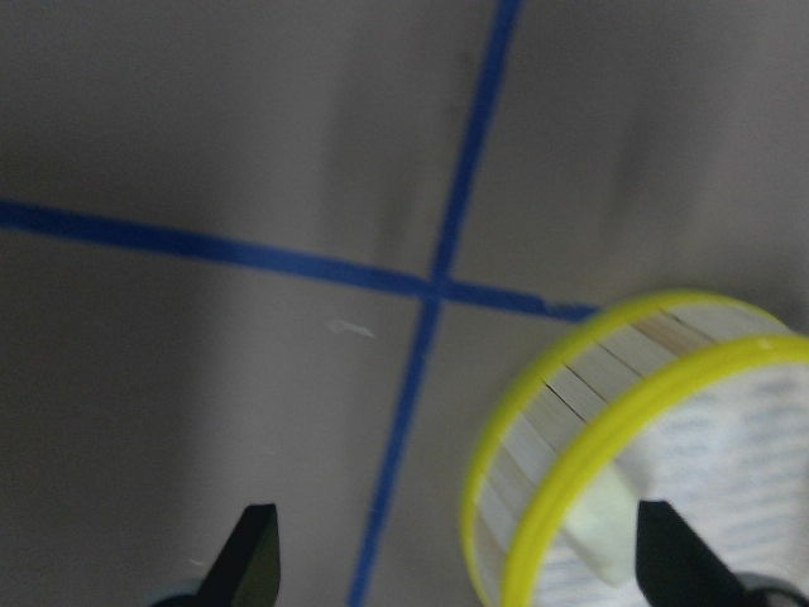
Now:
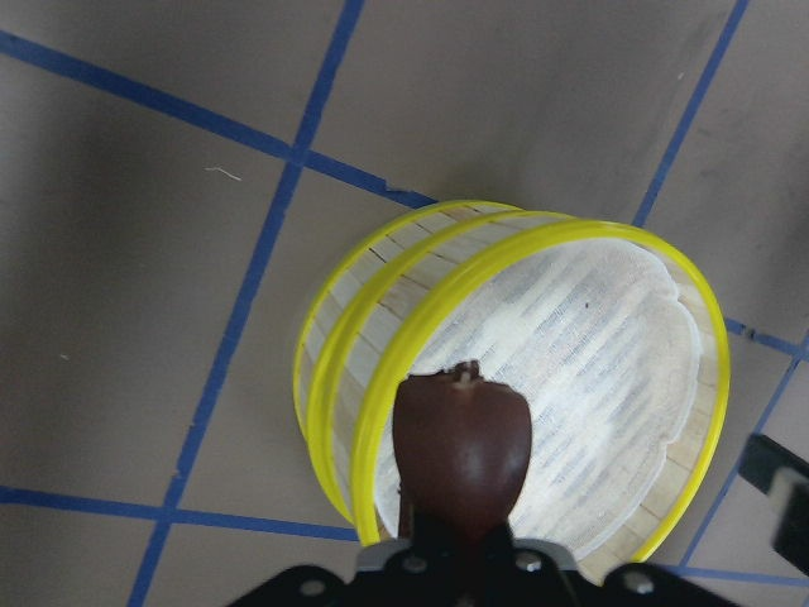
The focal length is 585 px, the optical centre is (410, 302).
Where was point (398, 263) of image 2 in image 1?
[602, 434]
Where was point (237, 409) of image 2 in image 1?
[396, 582]
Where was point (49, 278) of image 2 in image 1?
[168, 490]
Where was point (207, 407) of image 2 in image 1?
[364, 587]
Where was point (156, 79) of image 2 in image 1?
[256, 239]
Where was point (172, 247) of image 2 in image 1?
[301, 425]
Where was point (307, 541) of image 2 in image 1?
out of view
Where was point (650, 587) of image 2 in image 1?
on the gripper
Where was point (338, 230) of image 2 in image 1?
[493, 364]
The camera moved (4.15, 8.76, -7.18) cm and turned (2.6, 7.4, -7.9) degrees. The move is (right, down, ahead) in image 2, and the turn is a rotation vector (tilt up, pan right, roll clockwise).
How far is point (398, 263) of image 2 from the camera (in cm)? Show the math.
In image 1: (602, 434)
Lens distortion: small
With the camera's turn undone = (602, 434) rotated by (-2.6, -7.4, 7.9) degrees = (502, 477)
Disparity in y = 477 - 263 = 214 px
Pixels from centre = 477 - 302 = 175 px
Depth = (focal length · move down - pixels from centre · move ahead) / disparity = (585 · 8.76 - 175 · (-7.18)) / 214 = (5124.6 - (-1256.5)) / 214 = 6381.1 / 214 = 29.8 cm
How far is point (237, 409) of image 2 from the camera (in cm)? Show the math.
In image 1: (396, 582)
Lens distortion: small
With the camera's turn undone = (396, 582) rotated by (-2.6, -7.4, 7.9) degrees = (277, 610)
Disparity in y = 610 - 409 = 201 px
Pixels from centre = 610 - 302 = 308 px
Depth = (focal length · move down - pixels from centre · move ahead) / disparity = (585 · 8.76 - 308 · (-7.18)) / 201 = (5124.6 - (-2211.44)) / 201 = 7336.04 / 201 = 36.5 cm
